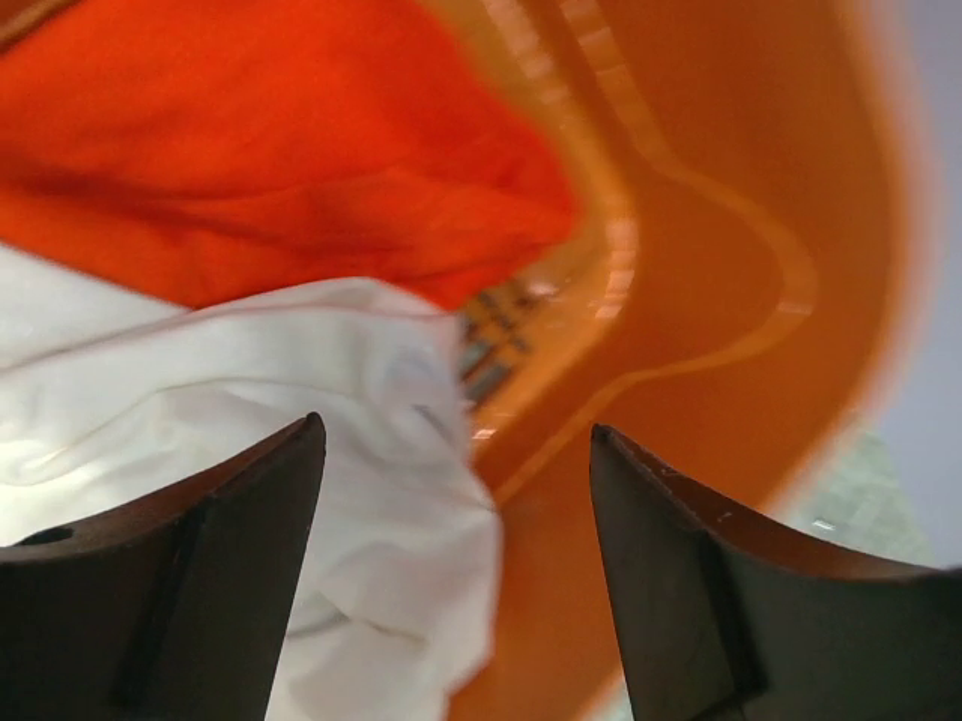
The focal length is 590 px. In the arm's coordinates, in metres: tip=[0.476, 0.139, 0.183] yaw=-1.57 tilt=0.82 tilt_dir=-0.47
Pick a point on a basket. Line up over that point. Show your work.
Basket: at (722, 196)
Going straight down, the gripper lands at: (379, 383)
Error right in the image ≈ 0.155 m
Error up in the image ≈ 0.073 m
Image right, in the arm's axes = (cos(yaw), sin(yaw)) = (cos(-1.57), sin(-1.57)) = (0.001, -1.000)
Image up, in the arm's axes = (-sin(yaw), cos(yaw)) = (1.000, 0.001)
Move = error right × image right + error up × image up = 0.155 × (0.001, -1.000) + 0.073 × (1.000, 0.001) = (0.073, -0.155) m
Goal = tip + move = (0.476, 0.139) + (0.073, -0.155) = (0.549, -0.016) m
Distance to move = √(0.073² + (-0.155)²) = 0.171 m
Already lined up (within 0.02 m)? 0.171 ≥ 0.02, so no
